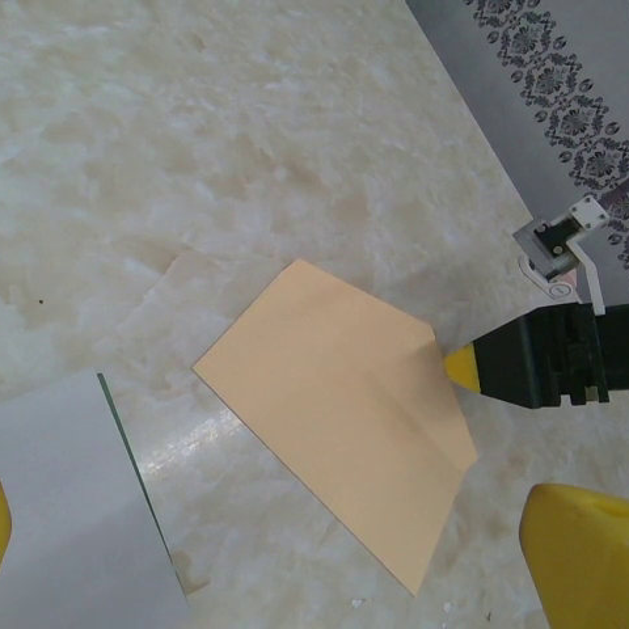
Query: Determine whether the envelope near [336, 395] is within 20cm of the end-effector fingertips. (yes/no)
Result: no
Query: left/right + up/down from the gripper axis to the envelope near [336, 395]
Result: 5.1cm right, then 14.2cm down
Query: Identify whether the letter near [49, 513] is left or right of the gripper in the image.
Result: left
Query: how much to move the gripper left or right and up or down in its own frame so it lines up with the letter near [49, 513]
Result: 10.7cm left, then 12.6cm down
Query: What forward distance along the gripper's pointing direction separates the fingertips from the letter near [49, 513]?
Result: 11.6cm
